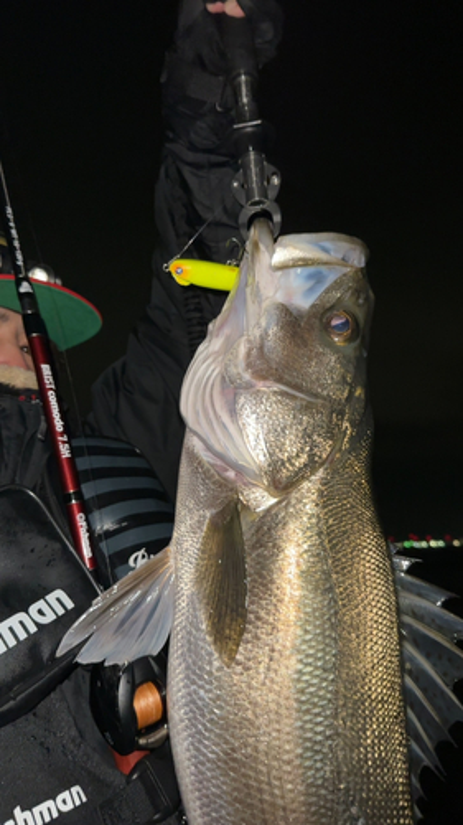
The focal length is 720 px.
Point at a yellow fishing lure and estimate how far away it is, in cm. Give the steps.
Position in the image: (203, 274)
Edge pixels: (168, 269), (236, 278)
Apparent size = sqrt((236 - 168)**2 + (278 - 269)**2) = 69 px
Real size ~ 7.0 cm
Distance = focal length * real size / apparent size = 720 * 7.0 / 69 = 73.0 cm
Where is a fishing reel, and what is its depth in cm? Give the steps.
Position in the image: (130, 703)
Edge pixels: (130, 662), (130, 753)
Apparent size = 753 - 662 = 91 px
Real size ~ 7.8 cm
Distance = focal length * real size / apparent size = 720 * 7.8 / 91 = 61.7 cm
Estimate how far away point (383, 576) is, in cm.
59.9
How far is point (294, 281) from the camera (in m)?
0.607
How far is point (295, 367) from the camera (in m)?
0.596
